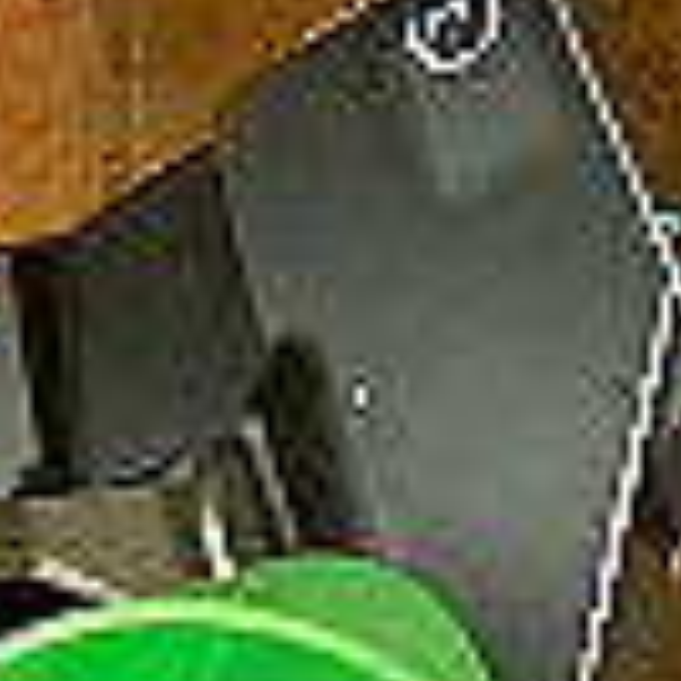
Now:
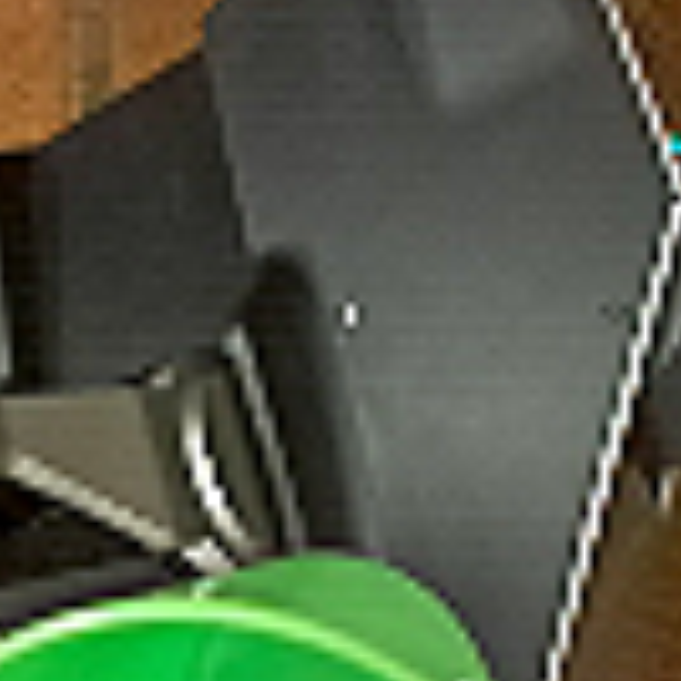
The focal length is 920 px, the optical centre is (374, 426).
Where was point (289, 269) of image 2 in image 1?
[300, 355]
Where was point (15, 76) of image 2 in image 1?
[38, 159]
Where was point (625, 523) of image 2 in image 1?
[635, 597]
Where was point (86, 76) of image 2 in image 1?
[107, 158]
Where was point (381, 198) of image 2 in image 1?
[386, 284]
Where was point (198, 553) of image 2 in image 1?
hidden
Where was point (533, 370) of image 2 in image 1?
[539, 449]
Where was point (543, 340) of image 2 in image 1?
[548, 419]
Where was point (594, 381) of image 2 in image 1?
[599, 458]
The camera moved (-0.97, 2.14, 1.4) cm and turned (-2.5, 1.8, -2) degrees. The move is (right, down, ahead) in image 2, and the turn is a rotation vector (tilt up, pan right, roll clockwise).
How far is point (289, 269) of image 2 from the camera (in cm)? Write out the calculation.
Match in image 1: (300, 355)
Lens distortion: small
Corrected for the turn = (300, 355) rotated by (2.5, -1.8, 2) degrees = (274, 311)
Shift in y = 311 − 269 = 42 px
Pixels from centre = 311 − 426 = -115 px
Depth = (focal length × move down − pixels from centre × move ahead) ÷ shift = (920 × 2.14 − (-115) × 1.4) ÷ 42 = (1968.8 − (-161)) ÷ 42 = 2129.8 ÷ 42 = 50.7 cm
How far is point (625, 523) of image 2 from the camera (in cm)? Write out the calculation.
Match in image 1: (635, 597)
Lens distortion: small
Corrected for the turn = (635, 597) rotated by (2.5, -1.8, 2) degrees = (597, 563)
Shift in y = 563 − 523 = 40 px
Pixels from centre = 563 − 426 = 137 px
Depth = (focal length × move down − pixels from centre × move ahead) ÷ shift = (920 × 2.14 − 137 × 1.4) ÷ 40 = (1968.8 − 191.8) ÷ 40 = 1777 ÷ 40 = 44.4 cm
